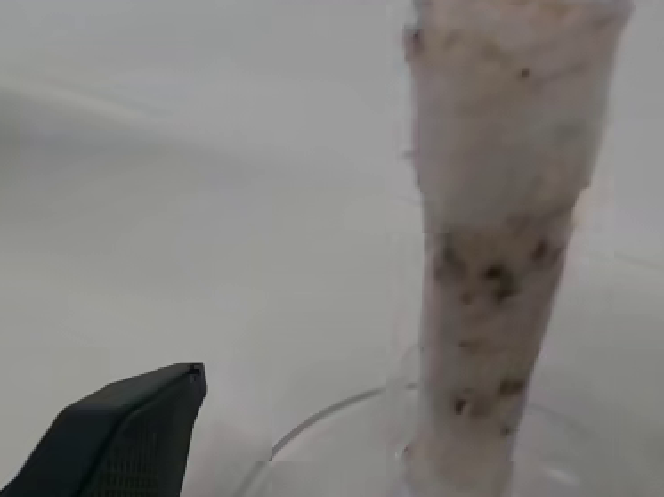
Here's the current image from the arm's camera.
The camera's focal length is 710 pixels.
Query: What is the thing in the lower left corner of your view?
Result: A dark gripper finger, most likely.
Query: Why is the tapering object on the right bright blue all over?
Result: It isn't blue; it's pale with dark spots.
Query: Say the depth of the spot at pixel column 485, row 433.
Result: 8.3 cm
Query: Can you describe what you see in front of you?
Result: A pale, tapering column-like object with dark brown specks and blotches runs down the right side of a blurry view. The background is a plain whitish-grey surface, with a thin curved line near the bottom. A dark, angular piece with a textured face, probably part of the gripper, pokes in at the lower left.
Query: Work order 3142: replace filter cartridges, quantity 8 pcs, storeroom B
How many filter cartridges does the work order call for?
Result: 8 pcs
